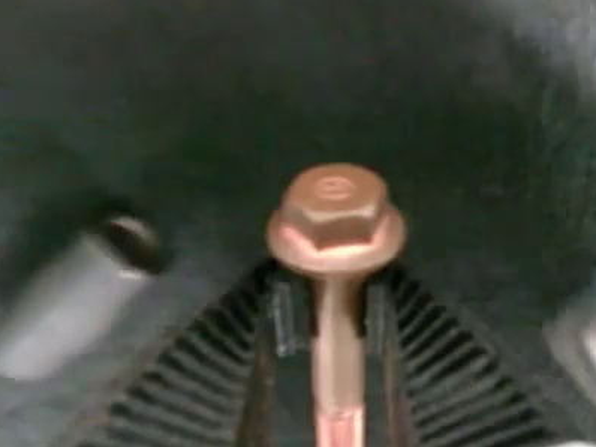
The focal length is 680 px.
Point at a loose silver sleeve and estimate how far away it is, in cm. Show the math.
Location: (77, 296)
Endpoints: (41, 268), (106, 333)
Size in the image = √((106 − 41)² + (333 − 268)²) = 92 px
Actual size ≈ 1.9 cm
Distance = focal length × actual size ÷ size in the image = 680 × 1.9 ÷ 92 = 14.0 cm
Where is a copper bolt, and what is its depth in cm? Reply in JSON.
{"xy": [334, 222], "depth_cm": 10.9}
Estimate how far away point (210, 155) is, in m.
0.132
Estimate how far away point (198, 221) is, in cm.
13.7
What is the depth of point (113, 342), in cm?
14.8
